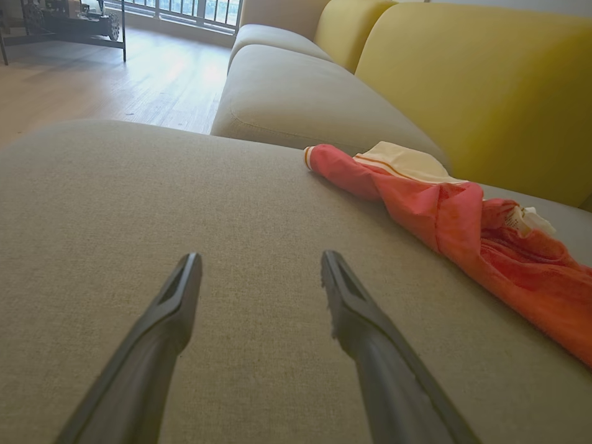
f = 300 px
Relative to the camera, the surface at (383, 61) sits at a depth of 1325 millimetres.
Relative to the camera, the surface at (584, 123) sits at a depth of 686 millimetres.
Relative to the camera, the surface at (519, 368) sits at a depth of 235 millimetres.
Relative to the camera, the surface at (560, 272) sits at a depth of 284 millimetres.
